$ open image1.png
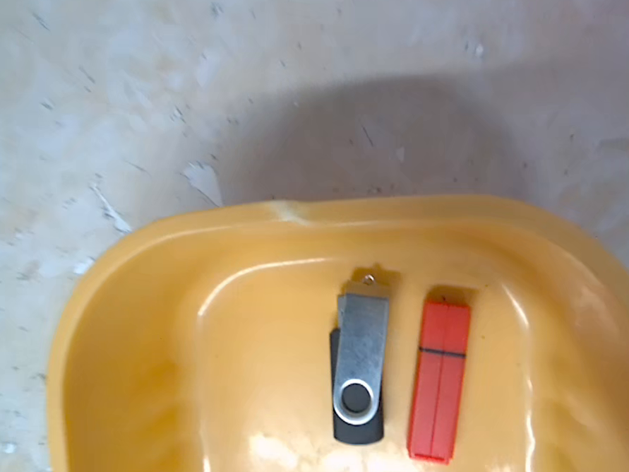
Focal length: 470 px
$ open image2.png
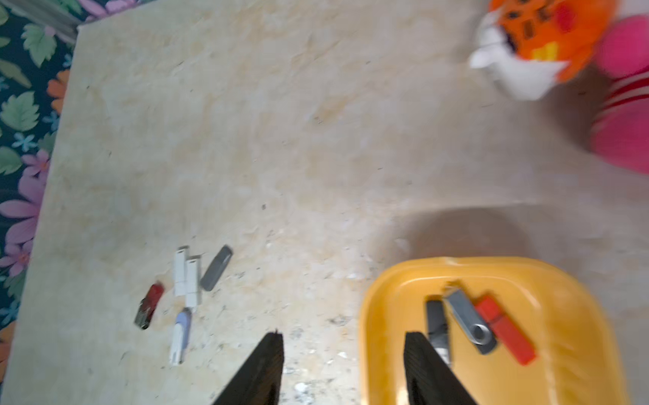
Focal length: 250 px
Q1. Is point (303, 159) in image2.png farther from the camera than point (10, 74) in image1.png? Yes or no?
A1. yes

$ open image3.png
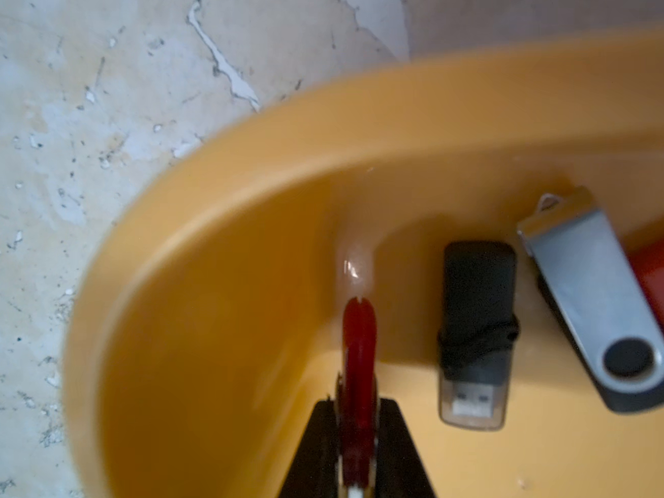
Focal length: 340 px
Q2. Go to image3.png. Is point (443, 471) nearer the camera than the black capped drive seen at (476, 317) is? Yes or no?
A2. no

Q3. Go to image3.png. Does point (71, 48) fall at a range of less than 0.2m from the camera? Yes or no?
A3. yes

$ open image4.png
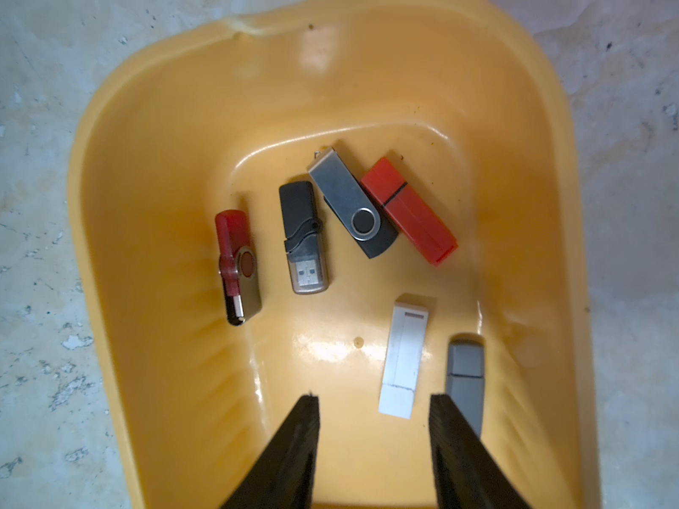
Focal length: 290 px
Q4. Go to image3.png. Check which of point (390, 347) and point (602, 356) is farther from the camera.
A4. point (390, 347)

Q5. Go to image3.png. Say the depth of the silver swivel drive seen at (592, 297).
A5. 0.078m

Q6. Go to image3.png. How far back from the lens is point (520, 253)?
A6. 0.087m

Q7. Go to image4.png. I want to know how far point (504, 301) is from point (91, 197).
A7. 0.167m

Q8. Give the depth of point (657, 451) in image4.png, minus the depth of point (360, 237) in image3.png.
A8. 0.038m

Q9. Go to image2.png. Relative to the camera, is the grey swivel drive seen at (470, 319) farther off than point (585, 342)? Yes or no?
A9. yes

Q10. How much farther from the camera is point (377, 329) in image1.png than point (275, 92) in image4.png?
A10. 0.056m

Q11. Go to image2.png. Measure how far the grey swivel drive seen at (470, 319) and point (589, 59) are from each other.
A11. 0.218m

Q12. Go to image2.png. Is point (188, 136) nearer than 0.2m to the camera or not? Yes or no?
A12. no

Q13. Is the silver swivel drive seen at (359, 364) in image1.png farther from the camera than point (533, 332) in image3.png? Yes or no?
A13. yes

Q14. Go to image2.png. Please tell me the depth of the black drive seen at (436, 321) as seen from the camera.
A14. 0.234m

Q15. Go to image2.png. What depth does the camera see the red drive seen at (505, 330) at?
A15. 0.214m

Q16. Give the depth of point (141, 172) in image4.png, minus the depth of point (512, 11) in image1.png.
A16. -0.056m

